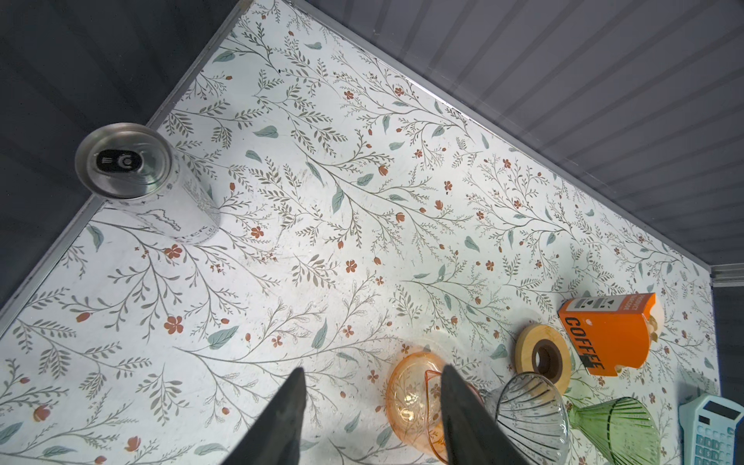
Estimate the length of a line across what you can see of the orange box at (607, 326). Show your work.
Physical span ≈ 12.2 cm
Edges: (606, 296), (611, 376)
Apparent span = √((611 − 606)² + (376 − 296)²) = 80 px
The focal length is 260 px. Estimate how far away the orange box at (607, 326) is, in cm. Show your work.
Distance = focal length × physical span ÷ apparent span = 260 × 12.2 ÷ 80 = 39.6 cm
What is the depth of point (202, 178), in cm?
32.6
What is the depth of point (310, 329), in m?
0.328
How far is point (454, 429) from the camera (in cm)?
7.9
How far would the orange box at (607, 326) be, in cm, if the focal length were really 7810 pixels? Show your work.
Distance = focal length × physical span ÷ apparent span = 7810 × 12.2 ÷ 80 = 1191.0 cm
